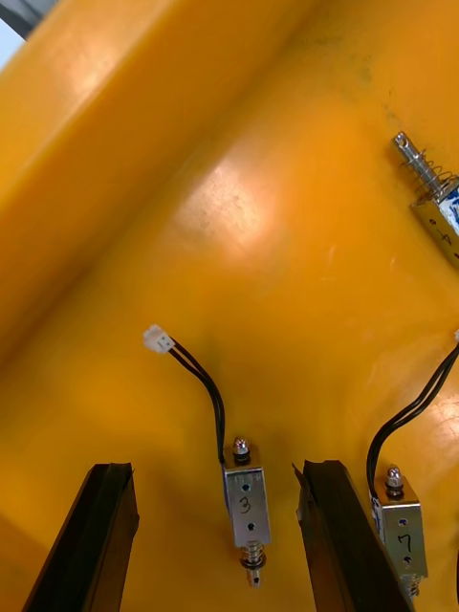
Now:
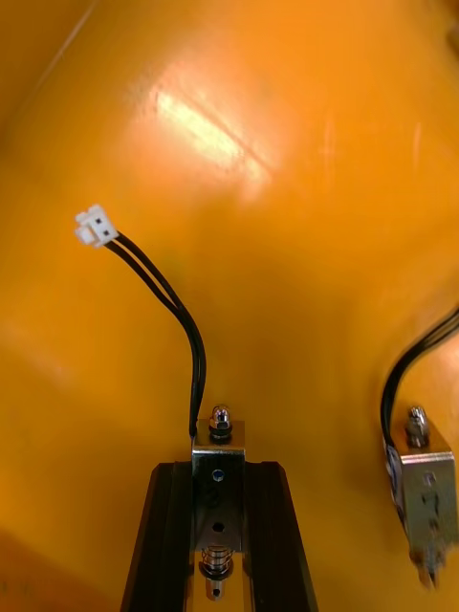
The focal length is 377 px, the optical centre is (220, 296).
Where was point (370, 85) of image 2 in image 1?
[357, 235]
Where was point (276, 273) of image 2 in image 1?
[289, 363]
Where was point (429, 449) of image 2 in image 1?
[403, 501]
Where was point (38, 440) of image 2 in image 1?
hidden
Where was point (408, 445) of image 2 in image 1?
[387, 495]
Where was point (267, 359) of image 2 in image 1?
[281, 427]
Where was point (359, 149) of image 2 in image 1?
[350, 278]
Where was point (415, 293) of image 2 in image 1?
[391, 379]
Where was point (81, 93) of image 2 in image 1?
[154, 235]
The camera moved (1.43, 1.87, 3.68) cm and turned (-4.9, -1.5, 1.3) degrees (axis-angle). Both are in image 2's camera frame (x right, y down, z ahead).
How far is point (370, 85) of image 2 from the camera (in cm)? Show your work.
Same point in image 1: (357, 235)
Lens distortion: small
Corrected for the turn = (357, 235) rotated by (4.9, 1.5, -1.3) degrees = (369, 197)
Shift in y = 197 - 85 = 112 px
Pixels from centre = 197 - 296 = -99 px
Depth = (focal length × move down - pixels from centre × move ahead) / shift = (377 × 1.87 - (-99) × 3.68) / 112 = (704.99 - (-364.32)) / 112 = 1069.31 / 112 = 9.5 cm
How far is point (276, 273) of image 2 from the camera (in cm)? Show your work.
Same point in image 1: (289, 363)
Lens distortion: small
Corrected for the turn = (289, 363) rotated by (4.9, 1.5, -1.3) degrees = (300, 329)
Shift in y = 329 - 273 = 56 px
Pixels from centre = 329 - 296 = 33 px
Depth = (focal length × move down - pixels from centre × move ahead) / shift = (377 × 1.87 - 33 × 3.68) / 56 = (704.99 - 121.44) / 56 = 583.55 / 56 = 10.4 cm
